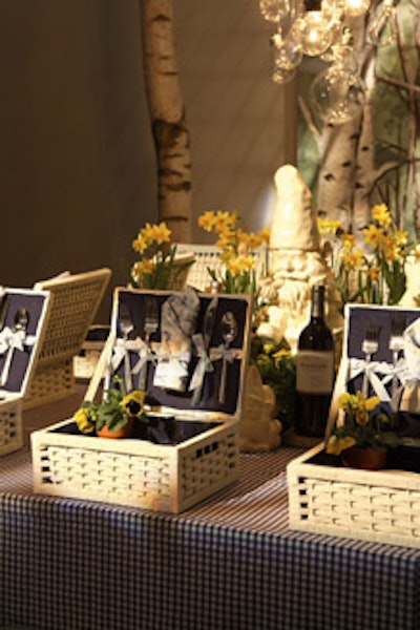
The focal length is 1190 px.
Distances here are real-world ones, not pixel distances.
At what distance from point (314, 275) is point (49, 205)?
391 cm

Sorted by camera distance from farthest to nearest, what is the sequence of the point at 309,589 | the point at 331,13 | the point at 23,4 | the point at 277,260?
the point at 23,4
the point at 331,13
the point at 277,260
the point at 309,589

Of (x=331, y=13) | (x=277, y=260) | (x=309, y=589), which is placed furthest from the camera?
(x=331, y=13)

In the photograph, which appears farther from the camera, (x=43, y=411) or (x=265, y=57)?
(x=265, y=57)

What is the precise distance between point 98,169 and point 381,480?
5.31 metres

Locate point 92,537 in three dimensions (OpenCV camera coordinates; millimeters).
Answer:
(-225, 427, 2289)

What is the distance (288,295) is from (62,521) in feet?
3.19

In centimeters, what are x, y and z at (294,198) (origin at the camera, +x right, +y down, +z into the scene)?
(22, -30, 305)

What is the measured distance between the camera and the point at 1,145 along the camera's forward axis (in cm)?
631

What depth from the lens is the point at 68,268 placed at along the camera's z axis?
6930 millimetres

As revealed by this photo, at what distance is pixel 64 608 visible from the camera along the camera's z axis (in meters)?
2.31

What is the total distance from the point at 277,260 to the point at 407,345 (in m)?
0.78

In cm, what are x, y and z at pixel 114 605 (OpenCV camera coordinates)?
(-18, 55, 227)

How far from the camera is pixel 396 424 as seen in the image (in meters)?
2.36

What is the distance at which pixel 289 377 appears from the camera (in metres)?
2.84

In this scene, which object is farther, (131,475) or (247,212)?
(247,212)

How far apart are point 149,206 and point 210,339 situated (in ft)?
16.8

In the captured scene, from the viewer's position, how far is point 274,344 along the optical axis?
296 cm

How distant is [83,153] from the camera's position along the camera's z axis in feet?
23.0

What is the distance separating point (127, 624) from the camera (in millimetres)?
2256

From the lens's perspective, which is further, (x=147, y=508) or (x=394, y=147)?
(x=394, y=147)

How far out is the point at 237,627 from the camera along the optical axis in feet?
7.11

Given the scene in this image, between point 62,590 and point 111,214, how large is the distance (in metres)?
5.17
